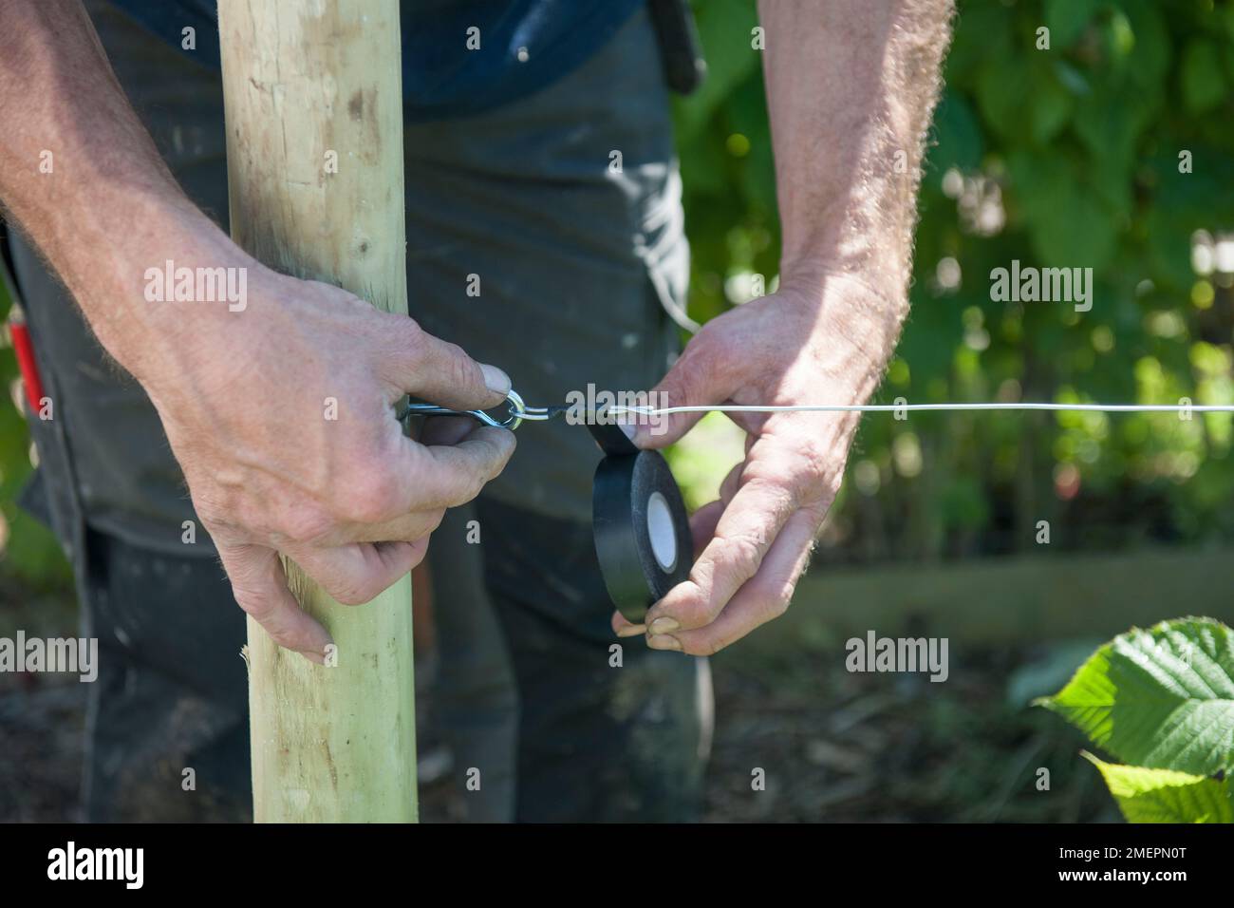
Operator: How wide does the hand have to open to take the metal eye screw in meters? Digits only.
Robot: 0.017
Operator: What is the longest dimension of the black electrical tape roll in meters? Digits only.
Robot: 0.074
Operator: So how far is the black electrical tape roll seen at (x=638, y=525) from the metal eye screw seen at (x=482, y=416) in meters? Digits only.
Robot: 0.071
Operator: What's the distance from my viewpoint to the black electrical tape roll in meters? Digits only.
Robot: 0.714
